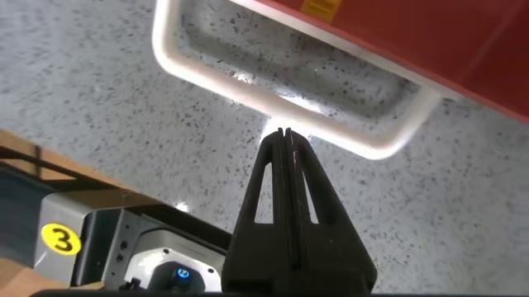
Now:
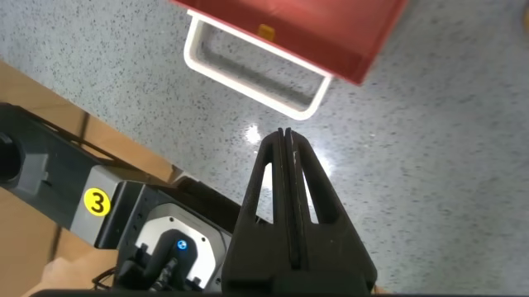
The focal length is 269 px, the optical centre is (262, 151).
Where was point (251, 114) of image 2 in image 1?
hidden
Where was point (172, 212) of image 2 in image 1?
[166, 242]
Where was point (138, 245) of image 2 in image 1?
[128, 279]
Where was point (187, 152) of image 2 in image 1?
[178, 185]
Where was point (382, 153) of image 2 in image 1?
[481, 184]
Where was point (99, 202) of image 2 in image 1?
[64, 239]
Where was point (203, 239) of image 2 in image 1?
[210, 270]
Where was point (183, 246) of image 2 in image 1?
[185, 274]
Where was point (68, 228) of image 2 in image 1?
[31, 268]
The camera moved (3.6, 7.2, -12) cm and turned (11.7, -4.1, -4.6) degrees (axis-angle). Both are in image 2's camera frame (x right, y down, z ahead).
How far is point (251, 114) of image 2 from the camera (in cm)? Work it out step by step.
In image 1: hidden, so can't triangulate
Depth by eye ≈ 31.4 cm
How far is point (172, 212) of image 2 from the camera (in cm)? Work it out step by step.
In image 1: (166, 242)
Lens distortion: small
Without the rotation = (166, 242) rotated by (-11.7, 4.1, 4.6) degrees = (170, 297)
Parallax in y = 297 - 212 = 85 px
Pixels from centre = 297 - 151 = 146 px
Depth = (focal length * move down - pixels from centre * move ahead) / parallax = (269 * 7.2 - 146 * (-12)) / 85 = (1936.8 - (-1752)) / 85 = 3688.8 / 85 = 43.4 cm
